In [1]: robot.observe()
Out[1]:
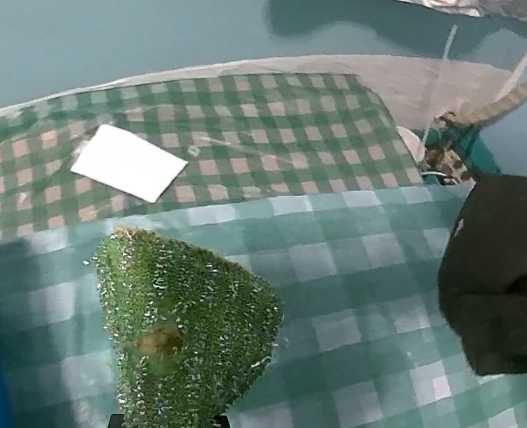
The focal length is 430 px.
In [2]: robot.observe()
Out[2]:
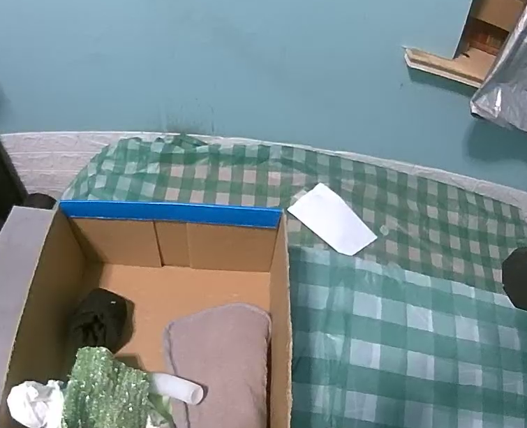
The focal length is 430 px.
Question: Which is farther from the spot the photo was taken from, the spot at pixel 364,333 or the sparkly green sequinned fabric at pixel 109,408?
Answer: The spot at pixel 364,333

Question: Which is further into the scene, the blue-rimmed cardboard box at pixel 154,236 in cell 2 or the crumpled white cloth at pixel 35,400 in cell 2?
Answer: The blue-rimmed cardboard box

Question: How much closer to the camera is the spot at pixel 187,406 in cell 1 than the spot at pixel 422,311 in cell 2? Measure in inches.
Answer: 15.2 inches

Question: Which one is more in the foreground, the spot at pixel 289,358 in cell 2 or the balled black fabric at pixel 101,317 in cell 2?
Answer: The spot at pixel 289,358 in cell 2

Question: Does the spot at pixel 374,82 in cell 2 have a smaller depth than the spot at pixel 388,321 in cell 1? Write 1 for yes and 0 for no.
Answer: 0

